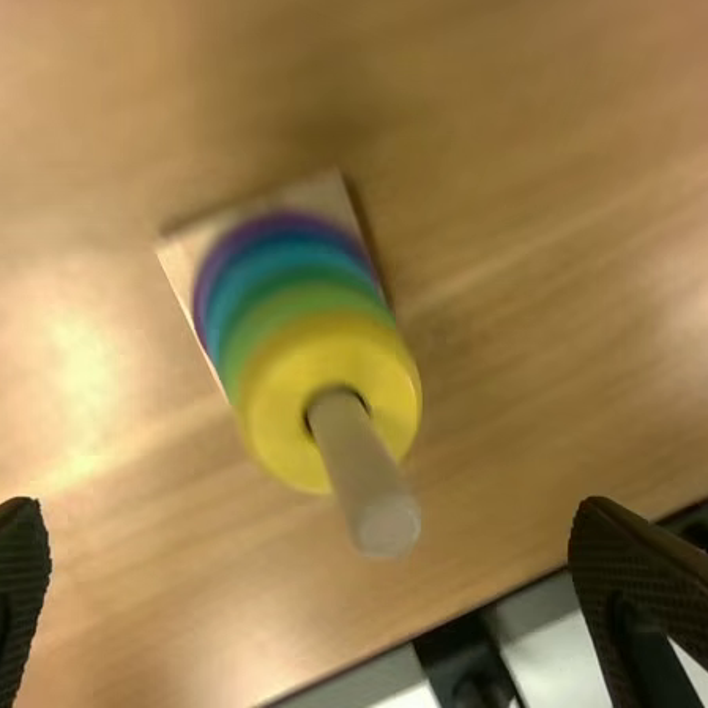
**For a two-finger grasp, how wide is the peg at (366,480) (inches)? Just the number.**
0.5

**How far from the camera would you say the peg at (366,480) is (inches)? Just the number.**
4.6

